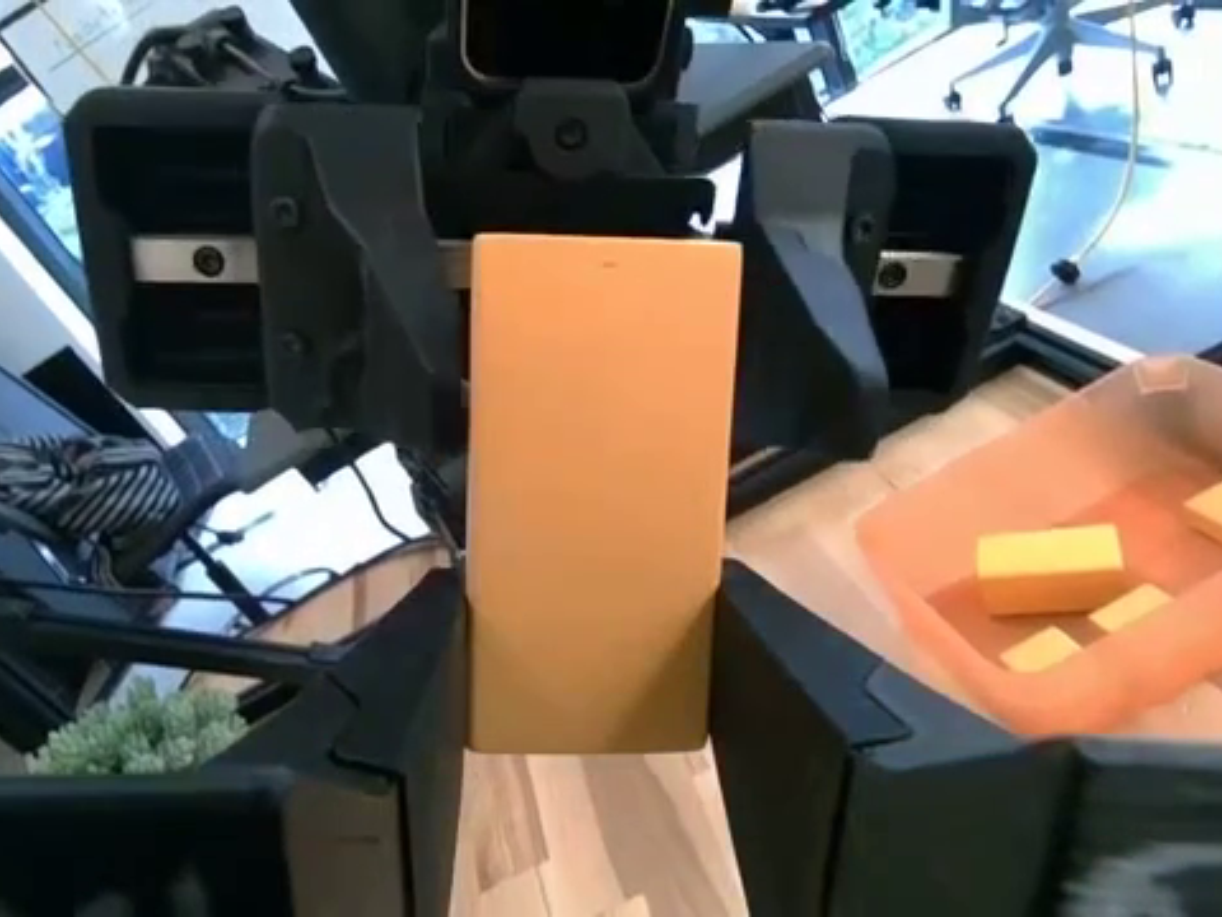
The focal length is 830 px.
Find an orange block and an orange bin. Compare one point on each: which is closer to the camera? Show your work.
Orange block: at (596, 485), depth ≈ 9.3 cm
Orange bin: at (1093, 574), depth ≈ 38.8 cm
Depths: 9.3 < 38.8
Closer: orange block
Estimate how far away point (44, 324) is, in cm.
333.8
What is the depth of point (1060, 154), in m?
2.520
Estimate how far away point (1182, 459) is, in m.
0.436
